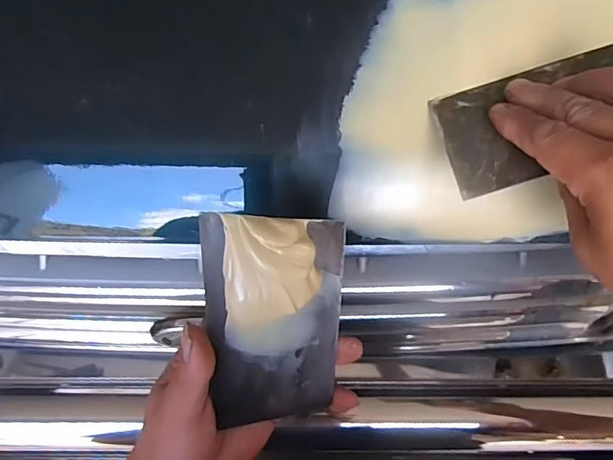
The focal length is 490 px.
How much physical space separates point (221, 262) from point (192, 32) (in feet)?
0.52

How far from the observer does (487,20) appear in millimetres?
301

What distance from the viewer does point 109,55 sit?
12.22 inches

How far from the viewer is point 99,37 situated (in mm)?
312

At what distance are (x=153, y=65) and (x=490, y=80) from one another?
0.685 ft

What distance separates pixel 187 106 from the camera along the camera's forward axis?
0.999 ft

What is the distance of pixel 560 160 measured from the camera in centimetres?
23.0

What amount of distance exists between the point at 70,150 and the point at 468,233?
0.838 feet

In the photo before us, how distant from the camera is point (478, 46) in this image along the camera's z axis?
299 millimetres

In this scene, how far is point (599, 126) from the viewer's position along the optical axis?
22.8cm

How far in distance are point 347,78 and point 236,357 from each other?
0.18 meters

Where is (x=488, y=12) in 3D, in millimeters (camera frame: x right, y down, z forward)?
(112, -134, 302)

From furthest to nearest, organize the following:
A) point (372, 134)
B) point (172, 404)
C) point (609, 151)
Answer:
point (372, 134) → point (172, 404) → point (609, 151)

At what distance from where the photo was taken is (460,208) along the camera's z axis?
0.994 ft

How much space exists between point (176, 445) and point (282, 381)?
0.221ft

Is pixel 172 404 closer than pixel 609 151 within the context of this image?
No

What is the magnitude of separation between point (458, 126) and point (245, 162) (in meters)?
0.13

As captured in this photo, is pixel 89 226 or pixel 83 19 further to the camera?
pixel 89 226

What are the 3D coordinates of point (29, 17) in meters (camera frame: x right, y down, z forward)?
(-0.176, -0.135, 0.312)

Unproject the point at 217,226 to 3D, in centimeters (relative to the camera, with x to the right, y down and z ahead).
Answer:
(-4.3, -0.2, 23.7)

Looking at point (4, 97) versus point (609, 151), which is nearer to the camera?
point (609, 151)

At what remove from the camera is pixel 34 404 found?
58.1 cm

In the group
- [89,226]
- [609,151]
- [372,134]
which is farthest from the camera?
[89,226]
